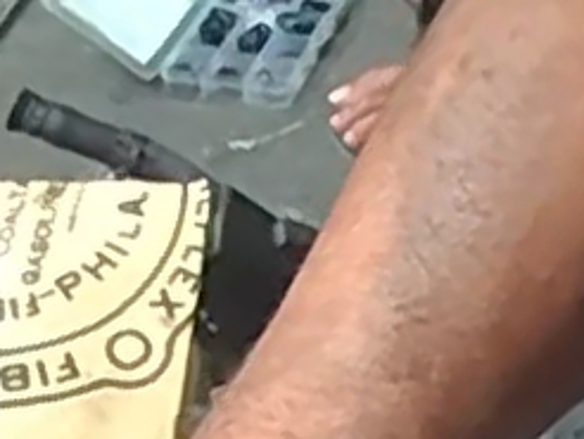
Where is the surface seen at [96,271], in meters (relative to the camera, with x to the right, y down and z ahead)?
(-0.053, 0.014, 0.392)

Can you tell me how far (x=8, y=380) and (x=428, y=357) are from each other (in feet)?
0.418

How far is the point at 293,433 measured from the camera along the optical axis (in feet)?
0.960

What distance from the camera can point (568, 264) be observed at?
11.90 inches

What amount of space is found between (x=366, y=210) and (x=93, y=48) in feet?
2.550

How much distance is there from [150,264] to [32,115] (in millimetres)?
231

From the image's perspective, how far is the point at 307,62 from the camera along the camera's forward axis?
1.015m

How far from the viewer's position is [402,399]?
288 mm

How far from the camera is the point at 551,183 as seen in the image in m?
0.300

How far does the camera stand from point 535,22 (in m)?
0.308

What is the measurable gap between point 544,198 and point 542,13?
0.041 meters

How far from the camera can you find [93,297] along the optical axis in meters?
0.387

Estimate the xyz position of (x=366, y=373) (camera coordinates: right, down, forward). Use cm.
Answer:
(1.5, 3.1, 29.1)

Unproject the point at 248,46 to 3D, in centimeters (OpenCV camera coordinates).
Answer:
(-3.1, -12.4, 102.8)

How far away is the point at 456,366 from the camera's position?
0.292 metres

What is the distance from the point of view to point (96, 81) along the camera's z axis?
1048 millimetres

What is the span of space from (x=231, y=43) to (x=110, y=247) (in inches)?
25.47

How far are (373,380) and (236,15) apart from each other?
80.3cm
